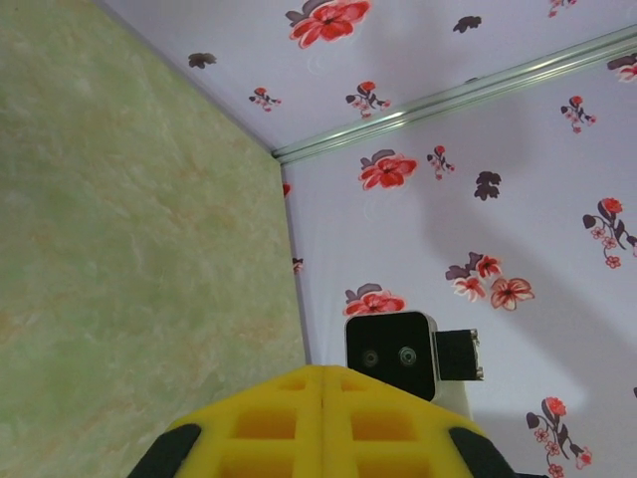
What's the extra depth of the spot at pixel (483,386) beyond the spot at pixel (103,392)?
[A] 15.1 cm
[B] 32.9 cm
[C] 71.7 cm
[B]
What's the straight distance from the spot at pixel (103,392) over to the spot at pixel (129,147)?
[A] 25.4 cm
[B] 53.0 cm
[A]
is the spot at pixel (305,87) nearer to camera compared to the spot at pixel (151,355)
[A] No
[B] Yes
[A]
How much is the distance from the spot at pixel (617,143) to the spot at pixel (483,386)?
[A] 47.4 cm
[B] 32.0 cm
[C] 21.6 cm
[A]
